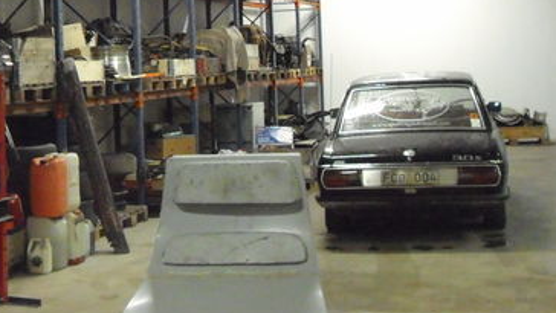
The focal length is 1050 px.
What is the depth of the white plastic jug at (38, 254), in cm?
825.4
